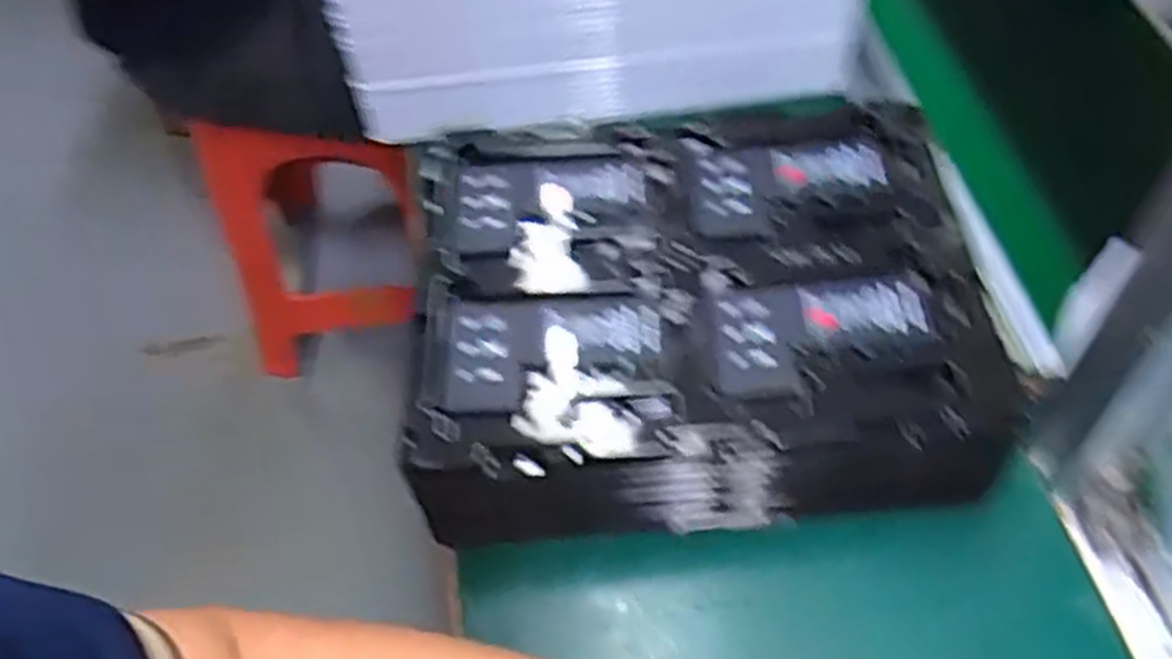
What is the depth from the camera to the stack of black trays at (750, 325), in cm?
48.8
